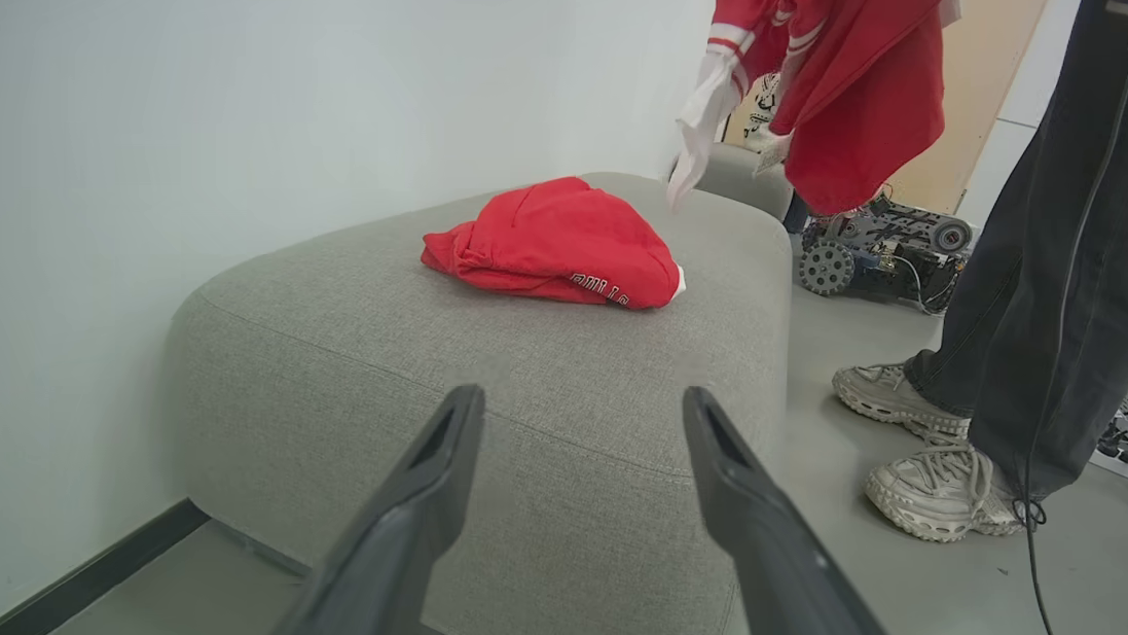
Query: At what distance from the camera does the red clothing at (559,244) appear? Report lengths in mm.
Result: 439mm or so.
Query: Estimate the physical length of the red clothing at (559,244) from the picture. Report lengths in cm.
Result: 20.7cm or so.
